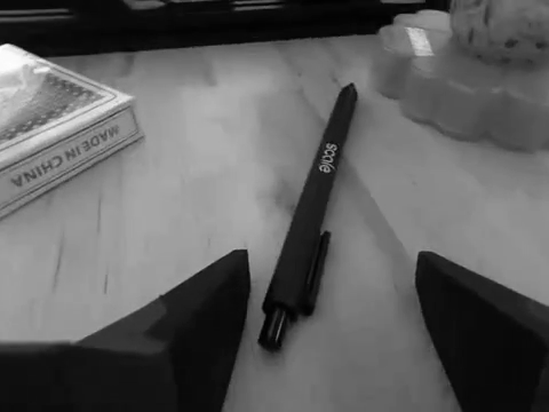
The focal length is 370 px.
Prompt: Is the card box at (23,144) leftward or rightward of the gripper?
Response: Left.

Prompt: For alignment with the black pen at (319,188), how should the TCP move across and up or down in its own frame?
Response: Left 0.2 inches, then up 0.6 inches.

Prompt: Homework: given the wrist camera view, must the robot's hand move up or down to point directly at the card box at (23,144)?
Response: Up.

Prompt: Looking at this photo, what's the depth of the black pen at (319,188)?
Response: 5.0 inches.

